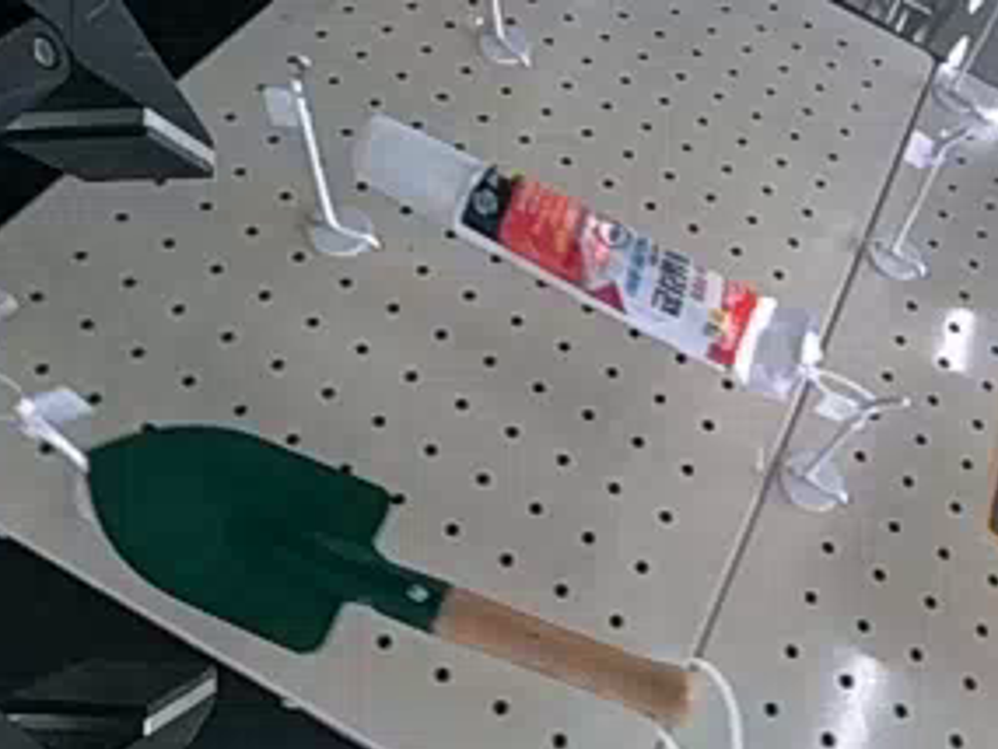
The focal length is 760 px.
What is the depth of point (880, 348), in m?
0.447
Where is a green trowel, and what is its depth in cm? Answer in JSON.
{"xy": [239, 523], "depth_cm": 24.8}
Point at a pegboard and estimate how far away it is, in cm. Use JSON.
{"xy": [562, 446], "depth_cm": 38.2}
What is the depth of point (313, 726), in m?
0.339
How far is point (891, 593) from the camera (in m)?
0.383
